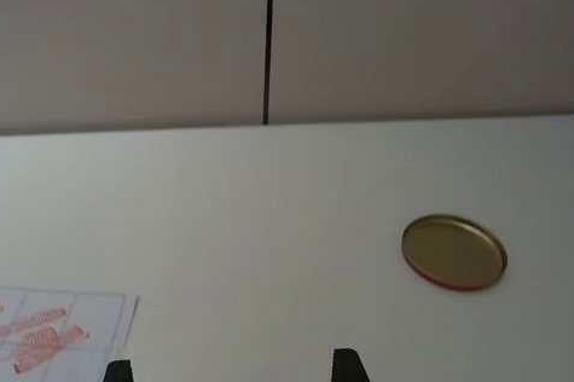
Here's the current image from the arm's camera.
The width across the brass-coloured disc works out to 6.8 centimeters.
